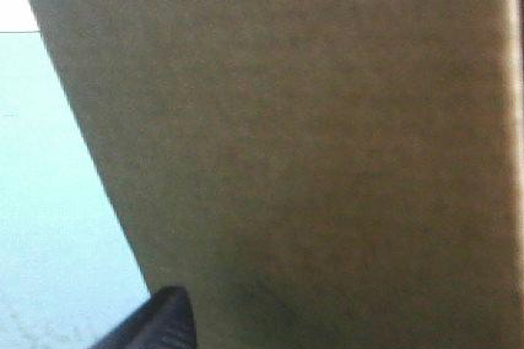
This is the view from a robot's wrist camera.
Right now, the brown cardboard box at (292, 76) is 5 centimetres from the gripper tips.
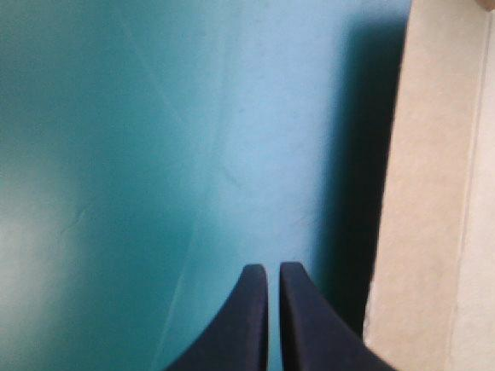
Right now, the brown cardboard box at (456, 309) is 22 centimetres from the gripper tips.
